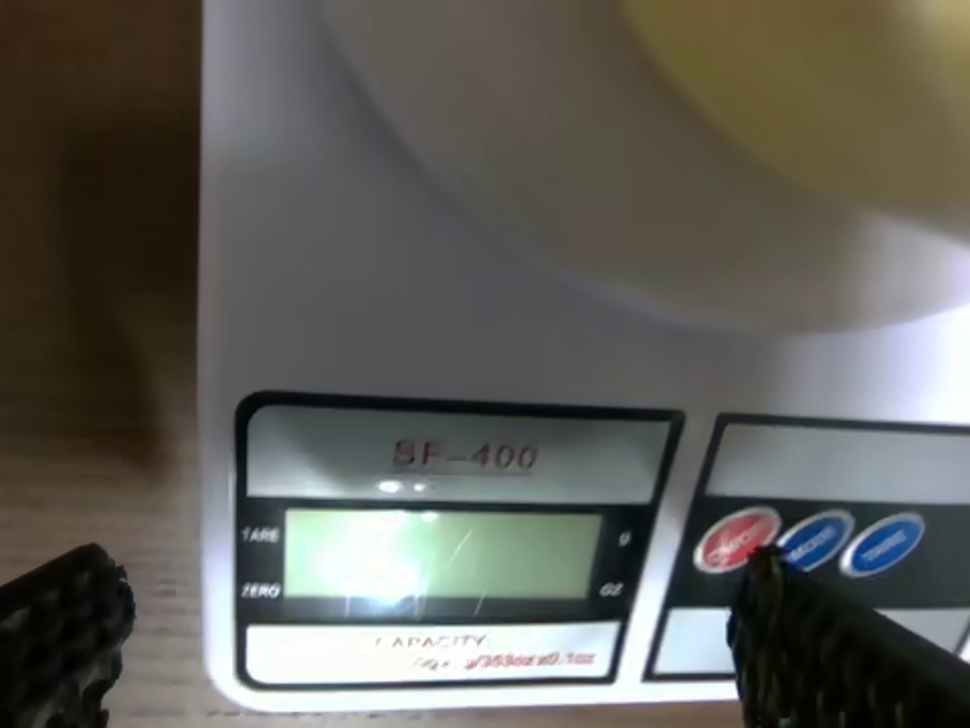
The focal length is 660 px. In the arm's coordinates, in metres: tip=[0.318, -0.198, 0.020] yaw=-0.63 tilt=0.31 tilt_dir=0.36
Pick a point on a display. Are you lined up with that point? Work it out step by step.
Display: pixel (431, 553)
Where the gripper would land: (422, 562)
Gap right in the picture ~ 0.001 m
Gap up in the picture ~ 0.002 m
Picture right, in the arm's axes = (cos(yaw), sin(yaw)) = (cos(-0.63), sin(-0.63)) = (0.808, -0.589)
Picture up, in the arm's axes = (-sin(yaw), cos(yaw)) = (0.589, 0.808)
Move = gap right * picture right + gap up * picture up = 0.001 * (0.808, -0.589) + 0.002 * (0.589, 0.808) = (0.002, 0.001) m
Target = tip + move = (0.318, -0.198) + (0.002, 0.001) = (0.320, -0.197) m
Distance to move = sqrt(0.002**2 + 0.001**2) = 0.002 m
Lined up (within 0.02 m)? 0.002 < 0.02, so yes
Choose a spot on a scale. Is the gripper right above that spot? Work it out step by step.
Scale: pixel (455, 344)
Where the gripper would land: (422, 562)
Gap right in the picture ~ 0.004 m
Gap up in the picture ~ 0.037 m
Picture right, in the arm's axes = (cos(yaw), sin(yaw)) = (cos(-0.63), sin(-0.63)) = (0.808, -0.589)
Picture up, in the arm's axes = (-sin(yaw), cos(yaw)) = (0.589, 0.808)
Move = gap right * picture right + gap up * picture up = 0.004 * (0.808, -0.589) + 0.037 * (0.589, 0.808) = (0.025, 0.028) m
Target = tip + move = (0.318, -0.198) + (0.025, 0.028) = (0.343, -0.170) m
Distance to move = sqrt(0.025**2 + 0.028**2) = 0.038 m
Lined up (within 0.02 m)? 0.038 >= 0.02, so no
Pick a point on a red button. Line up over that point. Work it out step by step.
Red button: pixel (736, 542)
Where the gripper would land: (422, 562)
Gap right in the picture ~ 0.054 m
Gap up in the picture ~ 0.000 m
Picture right, in the arm's axes = (cos(yaw), sin(yaw)) = (cos(-0.63), sin(-0.63)) = (0.808, -0.589)
Picture up, in the arm's axes = (-sin(yaw), cos(yaw)) = (0.589, 0.808)
Move = gap right * picture right + gap up * picture up = 0.054 * (0.808, -0.589) + 0.000 * (0.589, 0.808) = (0.044, -0.032) m
Target = tip + move = (0.318, -0.198) + (0.044, -0.032) = (0.362, -0.230) m
Distance to move = sqrt(0.044**2 + (-0.032)**2) = 0.054 m
Lined up before moving (within 0.02 m)? 0.054 >= 0.02, so no
